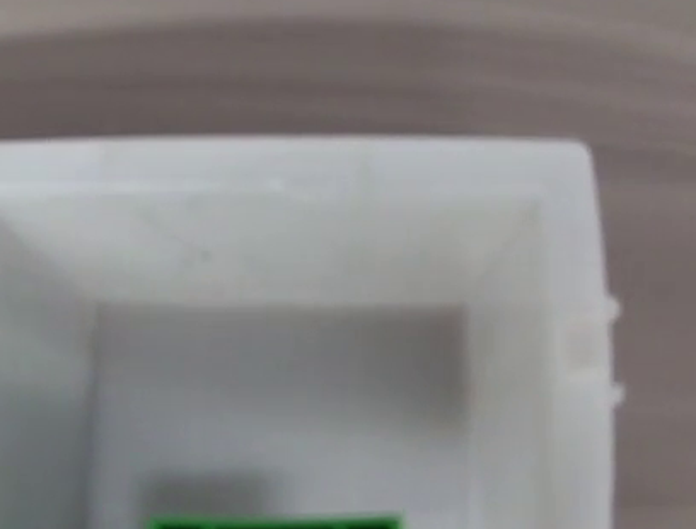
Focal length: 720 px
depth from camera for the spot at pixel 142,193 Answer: around 0.120 m
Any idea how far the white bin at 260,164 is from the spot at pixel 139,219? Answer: around 0.029 m
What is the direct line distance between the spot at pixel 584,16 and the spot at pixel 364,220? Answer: around 0.136 m
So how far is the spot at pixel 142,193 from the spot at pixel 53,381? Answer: around 0.060 m
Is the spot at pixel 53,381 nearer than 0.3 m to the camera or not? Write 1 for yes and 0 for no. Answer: 1
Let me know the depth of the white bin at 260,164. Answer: around 0.118 m
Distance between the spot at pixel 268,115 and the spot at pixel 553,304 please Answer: around 0.122 m
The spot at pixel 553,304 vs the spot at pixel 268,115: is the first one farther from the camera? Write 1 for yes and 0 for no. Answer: 0
